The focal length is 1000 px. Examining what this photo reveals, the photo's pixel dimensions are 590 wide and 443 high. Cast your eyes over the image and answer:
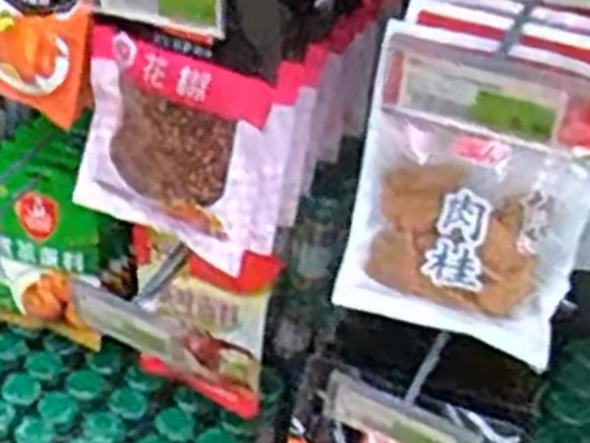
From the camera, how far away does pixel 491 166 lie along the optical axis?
600 mm

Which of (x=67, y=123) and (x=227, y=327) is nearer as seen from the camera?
(x=67, y=123)

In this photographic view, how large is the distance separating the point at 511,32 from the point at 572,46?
0.033 metres

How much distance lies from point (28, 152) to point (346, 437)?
381mm

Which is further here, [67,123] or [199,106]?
[67,123]

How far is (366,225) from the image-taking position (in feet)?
2.112

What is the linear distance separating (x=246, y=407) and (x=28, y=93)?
13.13 inches

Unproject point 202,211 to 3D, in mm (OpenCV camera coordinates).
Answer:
(-64, -7, 693)

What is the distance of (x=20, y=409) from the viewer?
3.079 ft

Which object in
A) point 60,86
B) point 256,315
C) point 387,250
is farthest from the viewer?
point 256,315

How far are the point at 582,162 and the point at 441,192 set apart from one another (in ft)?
0.255

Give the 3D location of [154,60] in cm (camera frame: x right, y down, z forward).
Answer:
(-9.3, -10.7, 66.2)

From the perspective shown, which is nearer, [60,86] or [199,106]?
[199,106]

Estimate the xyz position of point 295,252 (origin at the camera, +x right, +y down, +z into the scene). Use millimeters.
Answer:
(-2, 30, 963)

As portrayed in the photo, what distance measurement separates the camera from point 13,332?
995mm

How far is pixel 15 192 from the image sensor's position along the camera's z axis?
87.5 cm

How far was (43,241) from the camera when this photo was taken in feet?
2.908

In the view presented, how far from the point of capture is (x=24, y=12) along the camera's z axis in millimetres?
726

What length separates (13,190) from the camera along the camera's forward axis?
0.875 metres

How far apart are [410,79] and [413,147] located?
0.291 feet

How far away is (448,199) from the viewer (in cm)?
60.8

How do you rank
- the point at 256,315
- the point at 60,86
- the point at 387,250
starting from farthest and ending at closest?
the point at 256,315 > the point at 60,86 > the point at 387,250

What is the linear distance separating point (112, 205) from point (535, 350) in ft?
1.006
